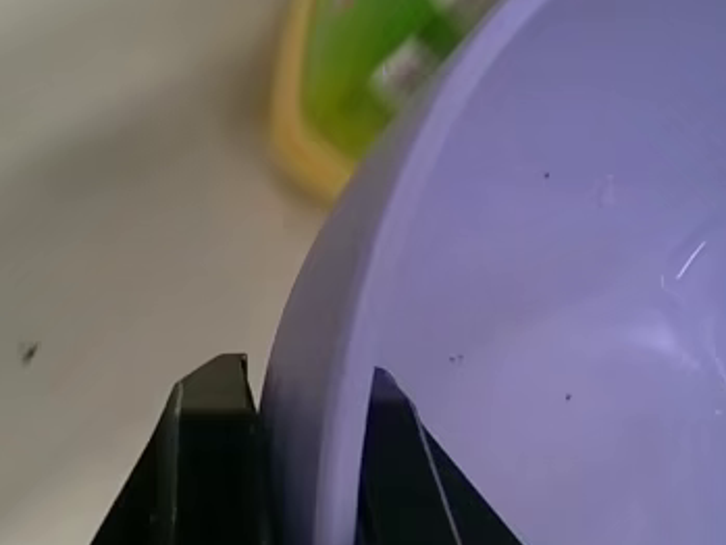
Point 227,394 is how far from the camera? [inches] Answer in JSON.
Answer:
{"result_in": 2.9}
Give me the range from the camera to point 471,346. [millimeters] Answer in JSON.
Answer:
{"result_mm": 133}
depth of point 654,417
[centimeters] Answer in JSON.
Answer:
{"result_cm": 14.8}
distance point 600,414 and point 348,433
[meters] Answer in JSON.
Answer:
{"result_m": 0.090}
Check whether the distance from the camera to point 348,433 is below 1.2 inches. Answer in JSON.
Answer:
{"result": false}
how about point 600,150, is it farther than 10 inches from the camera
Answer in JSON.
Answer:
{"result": false}
